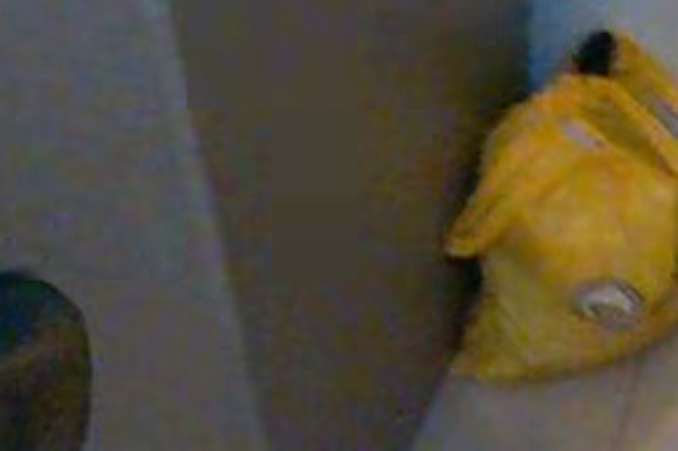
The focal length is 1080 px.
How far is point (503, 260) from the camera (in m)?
0.96
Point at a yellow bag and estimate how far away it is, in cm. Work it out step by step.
Pixel: (591, 220)
Opposite edges: (495, 130), (659, 340)
Size in pixels = √((659 − 495)² + (340 − 130)²) = 266 px
True size ≈ 24.4 cm
Distance = focal length × true size ÷ size in pixels = 1080 × 24.4 ÷ 266 = 99.1 cm
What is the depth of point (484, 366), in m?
1.02
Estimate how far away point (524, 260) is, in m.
0.94
